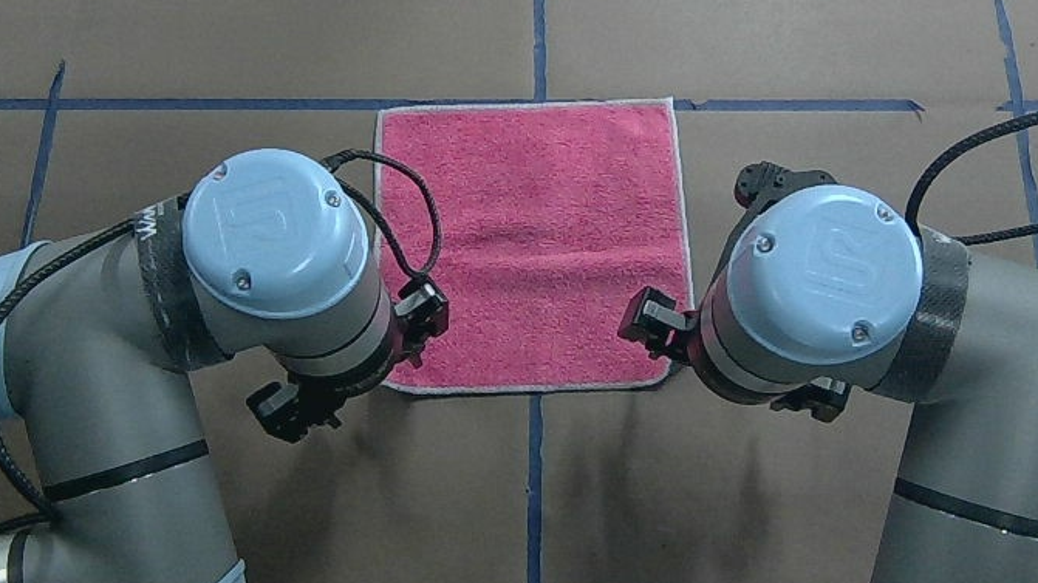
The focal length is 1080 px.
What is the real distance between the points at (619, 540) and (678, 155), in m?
0.31
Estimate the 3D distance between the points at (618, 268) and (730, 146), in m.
0.14
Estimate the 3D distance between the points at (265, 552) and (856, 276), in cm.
50.3
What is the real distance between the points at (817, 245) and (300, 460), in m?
0.48
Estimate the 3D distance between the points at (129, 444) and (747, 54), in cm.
60.9
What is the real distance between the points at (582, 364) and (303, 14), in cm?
38.9
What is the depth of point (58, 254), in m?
0.50
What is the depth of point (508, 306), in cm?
83.1
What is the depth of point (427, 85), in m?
0.90
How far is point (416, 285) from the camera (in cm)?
71.2
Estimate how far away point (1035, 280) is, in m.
0.48
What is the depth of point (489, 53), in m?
0.91
